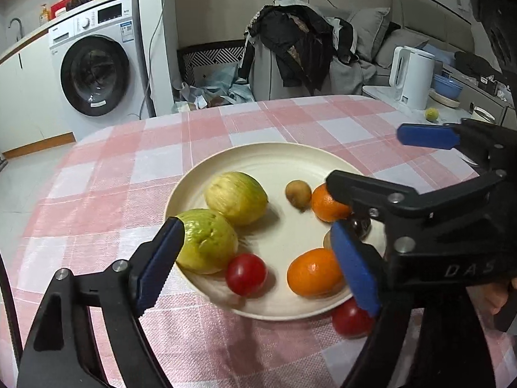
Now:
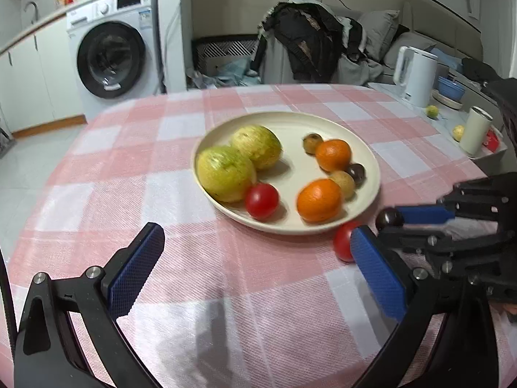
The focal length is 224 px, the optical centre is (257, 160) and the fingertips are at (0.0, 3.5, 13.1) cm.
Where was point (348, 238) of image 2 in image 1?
[348, 320]
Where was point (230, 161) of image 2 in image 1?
[203, 232]
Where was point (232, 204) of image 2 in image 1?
[213, 275]
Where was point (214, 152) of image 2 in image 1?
[185, 219]
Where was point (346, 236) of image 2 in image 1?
[346, 317]
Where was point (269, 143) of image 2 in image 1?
[249, 197]
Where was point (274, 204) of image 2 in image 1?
[260, 279]
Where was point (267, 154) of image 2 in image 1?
[248, 210]
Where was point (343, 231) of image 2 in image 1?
[344, 312]
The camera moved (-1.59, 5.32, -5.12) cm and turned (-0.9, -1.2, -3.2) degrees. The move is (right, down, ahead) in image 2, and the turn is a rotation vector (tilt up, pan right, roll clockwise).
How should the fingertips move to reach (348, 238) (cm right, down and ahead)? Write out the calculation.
Match in image 1: (348, 320)
Lens distortion: too large to triangulate
Depth by eye ≈ 17.7 cm
Right of the camera ≈ 8.0 cm
Down from the camera ≈ 6.8 cm
From the fingertips = (right, down, depth) − fingertips = (8.0, 6.8, 17.7) − (0.0, 3.5, 13.1) = (8.0, 3.3, 4.6) cm
Between the fingers? no
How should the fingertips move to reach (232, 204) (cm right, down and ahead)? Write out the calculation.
Match in image 1: (213, 275)
Lens distortion: too large to triangulate
Depth by eye ≈ 23.7 cm
Right of the camera = (x − centre x) × depth ÷ focal length = (232 − 257) × 23.7 ÷ 224 = -2.6 cm
Down from the camera = (y − centre y) × depth ÷ focal length = (204 − 160) × 23.7 ÷ 224 = 4.7 cm
From the fingertips = (right, down, depth) − fingertips = (-2.6, 4.7, 23.7) − (0.0, 3.5, 13.1) = (-2.6, 1.2, 10.6) cm
Between the fingers? no
